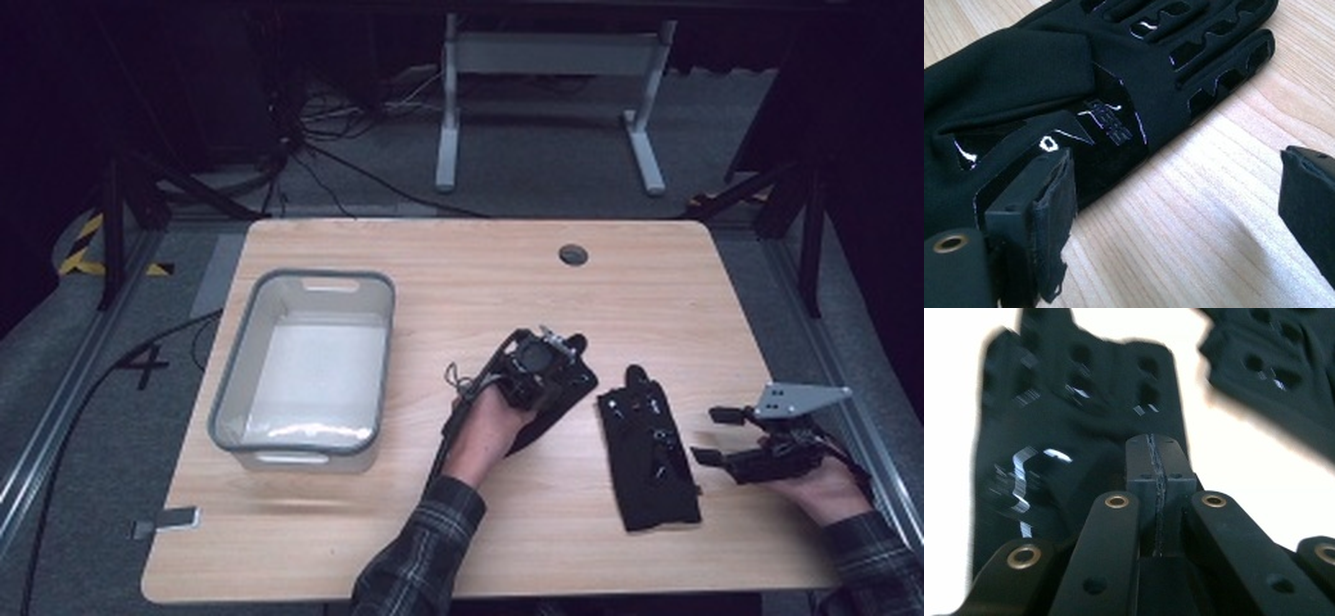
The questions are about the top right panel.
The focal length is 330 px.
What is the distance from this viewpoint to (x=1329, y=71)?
152 mm

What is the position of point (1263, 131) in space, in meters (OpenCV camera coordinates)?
(0.058, -0.010, 0.139)

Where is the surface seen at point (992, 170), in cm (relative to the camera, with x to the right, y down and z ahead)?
(-4.8, 0.6, 12.0)

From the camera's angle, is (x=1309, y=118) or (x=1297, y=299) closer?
(x=1297, y=299)

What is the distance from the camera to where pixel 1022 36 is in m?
0.164

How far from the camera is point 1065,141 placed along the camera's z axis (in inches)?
5.00

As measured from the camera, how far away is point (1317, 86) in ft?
0.487

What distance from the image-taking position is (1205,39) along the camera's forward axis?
6.49 inches

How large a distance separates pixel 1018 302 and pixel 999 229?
16 mm

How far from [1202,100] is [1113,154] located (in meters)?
0.047

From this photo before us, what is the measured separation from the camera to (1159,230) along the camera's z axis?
12.2 centimetres

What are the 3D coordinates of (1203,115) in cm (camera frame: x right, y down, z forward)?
(3.3, -1.7, 14.4)

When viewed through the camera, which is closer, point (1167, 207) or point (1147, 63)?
point (1167, 207)

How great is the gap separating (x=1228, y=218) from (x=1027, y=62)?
114mm

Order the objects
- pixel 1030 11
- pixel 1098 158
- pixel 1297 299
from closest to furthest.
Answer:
pixel 1297 299 → pixel 1098 158 → pixel 1030 11

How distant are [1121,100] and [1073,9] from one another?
0.069m

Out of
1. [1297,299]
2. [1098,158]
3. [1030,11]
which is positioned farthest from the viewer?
[1030,11]

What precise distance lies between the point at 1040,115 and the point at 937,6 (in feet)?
0.348

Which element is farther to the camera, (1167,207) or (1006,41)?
(1006,41)

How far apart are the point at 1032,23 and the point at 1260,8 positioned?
0.122 metres

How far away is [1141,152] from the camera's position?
136mm

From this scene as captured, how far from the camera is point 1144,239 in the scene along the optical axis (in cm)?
12.1

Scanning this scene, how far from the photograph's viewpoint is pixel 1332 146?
133 millimetres
